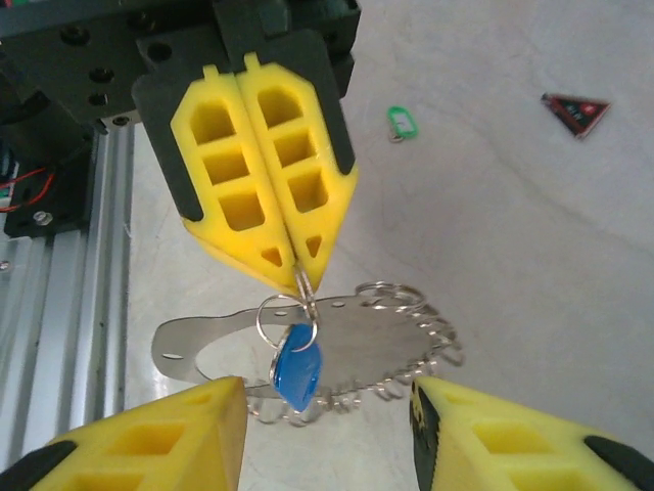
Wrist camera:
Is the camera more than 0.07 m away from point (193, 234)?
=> yes
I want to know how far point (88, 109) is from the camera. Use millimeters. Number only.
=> 123
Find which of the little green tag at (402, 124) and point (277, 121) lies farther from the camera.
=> little green tag at (402, 124)
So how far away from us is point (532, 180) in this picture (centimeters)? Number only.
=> 37.0
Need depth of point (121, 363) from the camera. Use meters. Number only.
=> 0.293
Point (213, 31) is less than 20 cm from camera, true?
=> yes
